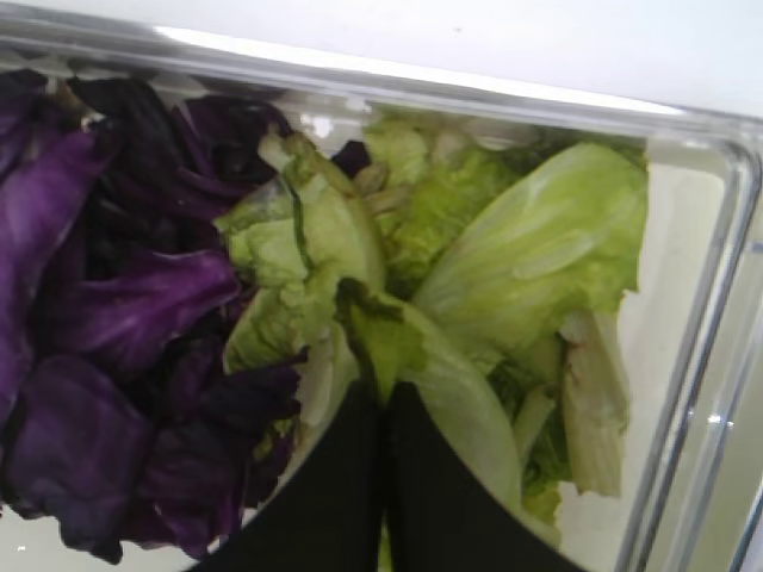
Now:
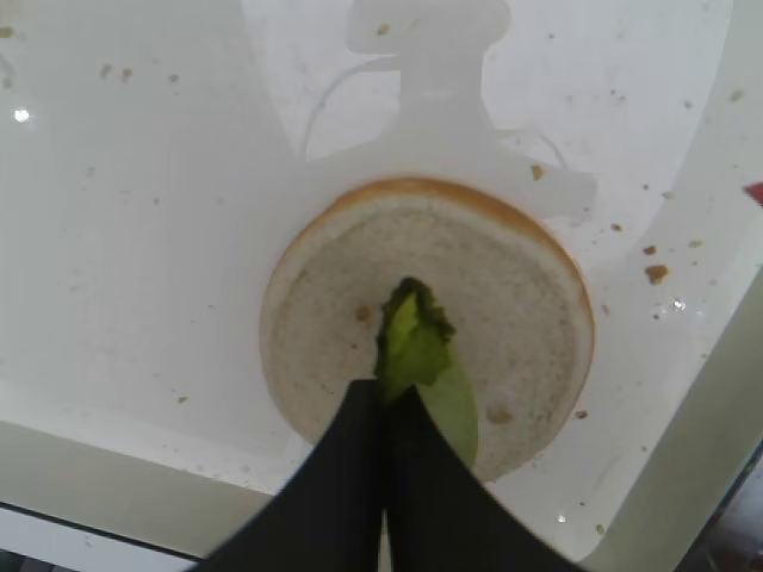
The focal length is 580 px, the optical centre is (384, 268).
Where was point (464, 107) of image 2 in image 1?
out of view
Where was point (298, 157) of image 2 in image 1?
out of view
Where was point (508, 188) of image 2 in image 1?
out of view
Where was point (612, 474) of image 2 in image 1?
out of view
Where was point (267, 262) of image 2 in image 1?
out of view
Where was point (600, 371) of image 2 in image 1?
out of view
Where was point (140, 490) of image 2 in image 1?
out of view
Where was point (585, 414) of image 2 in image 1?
out of view
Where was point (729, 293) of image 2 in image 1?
out of view
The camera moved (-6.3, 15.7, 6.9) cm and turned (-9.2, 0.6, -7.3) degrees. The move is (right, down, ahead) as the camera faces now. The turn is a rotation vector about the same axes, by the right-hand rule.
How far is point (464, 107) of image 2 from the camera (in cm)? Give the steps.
Same point in image 1: out of view, so can't triangulate
Depth ≈ 14.9 cm
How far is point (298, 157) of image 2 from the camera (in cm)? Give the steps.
Same point in image 1: out of view, so can't triangulate
Depth ≈ 15.7 cm
